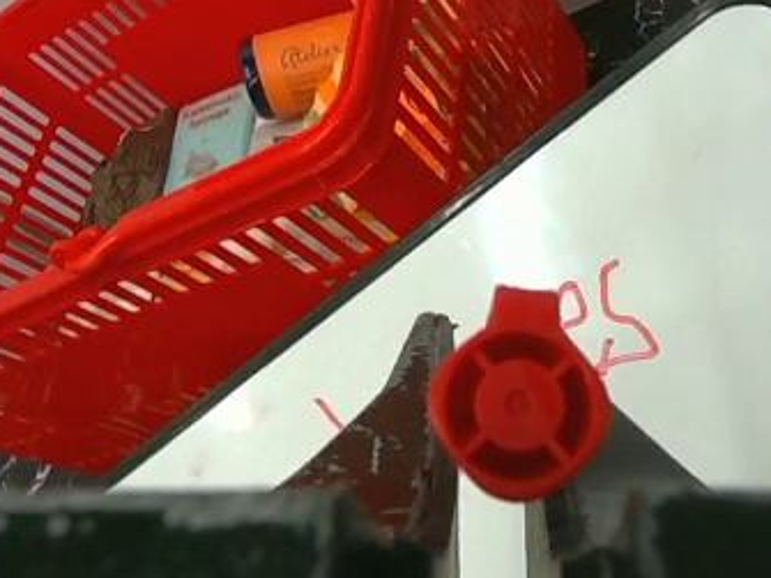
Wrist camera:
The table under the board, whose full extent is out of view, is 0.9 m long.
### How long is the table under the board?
0.9 m

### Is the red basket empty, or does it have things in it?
It has several items in it.

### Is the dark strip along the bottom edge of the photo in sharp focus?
No, it's blurry.

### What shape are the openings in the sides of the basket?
Long, narrow slots

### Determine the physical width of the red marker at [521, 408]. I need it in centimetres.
1.5 centimeters.

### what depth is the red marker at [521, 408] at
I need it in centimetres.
8.1 centimeters.

